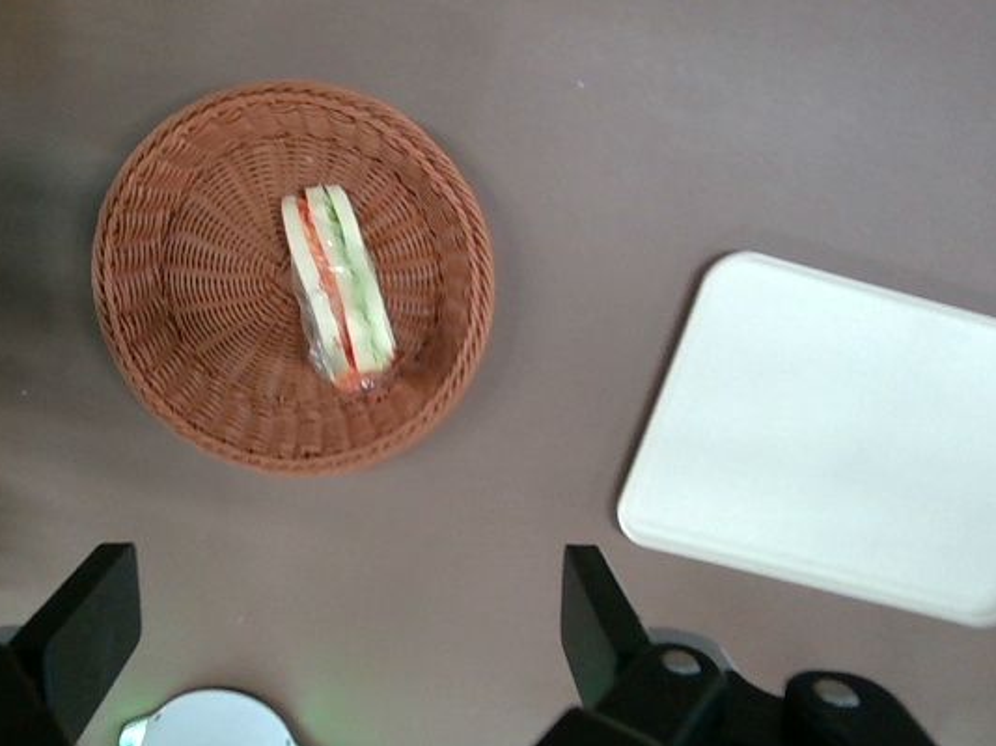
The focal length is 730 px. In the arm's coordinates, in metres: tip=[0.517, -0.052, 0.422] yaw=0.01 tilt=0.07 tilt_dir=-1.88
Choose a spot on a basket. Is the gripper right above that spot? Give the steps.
Basket: pixel (295, 276)
Where the gripper would land: (402, 268)
Error right in the picture: about -0.073 m
Error up in the picture: about 0.004 m
Picture right, in the arm's axes = (cos(yaw), sin(yaw)) = (cos(0.01), sin(0.01)) = (1.000, 0.010)
Picture up, in the arm's axes = (-sin(yaw), cos(yaw)) = (-0.010, 1.000)
Move = error right * picture right + error up * picture up = -0.073 * (1.000, 0.010) + 0.004 * (-0.010, 1.000) = (-0.073, 0.003) m
Target = tip + move = (0.517, -0.052) + (-0.073, 0.003) = (0.444, -0.049) m
Length of the move = sqrt((-0.073)^2 + 0.003^2) = 0.073 m
Lined up (within 0.02 m)? 0.073 >= 0.02, so no
